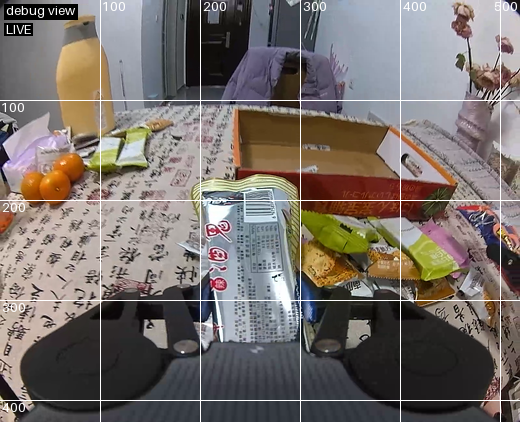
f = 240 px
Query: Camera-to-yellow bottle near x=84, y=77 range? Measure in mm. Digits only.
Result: 358
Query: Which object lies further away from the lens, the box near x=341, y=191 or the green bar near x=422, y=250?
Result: box
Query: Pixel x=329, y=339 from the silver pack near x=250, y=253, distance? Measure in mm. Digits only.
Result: 83
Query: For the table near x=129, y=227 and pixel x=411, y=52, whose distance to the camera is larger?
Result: pixel x=411, y=52
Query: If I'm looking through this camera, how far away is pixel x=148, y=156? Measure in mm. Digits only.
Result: 397
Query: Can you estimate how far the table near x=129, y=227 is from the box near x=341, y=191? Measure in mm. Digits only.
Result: 250
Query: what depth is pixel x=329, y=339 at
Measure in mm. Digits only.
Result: 63
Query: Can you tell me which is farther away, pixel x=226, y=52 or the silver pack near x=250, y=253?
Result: pixel x=226, y=52
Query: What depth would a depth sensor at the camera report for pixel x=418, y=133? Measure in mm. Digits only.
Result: 672
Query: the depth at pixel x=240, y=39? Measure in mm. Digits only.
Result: 3642
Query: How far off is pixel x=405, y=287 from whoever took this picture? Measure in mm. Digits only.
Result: 206
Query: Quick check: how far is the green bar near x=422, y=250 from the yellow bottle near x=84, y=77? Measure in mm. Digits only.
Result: 658
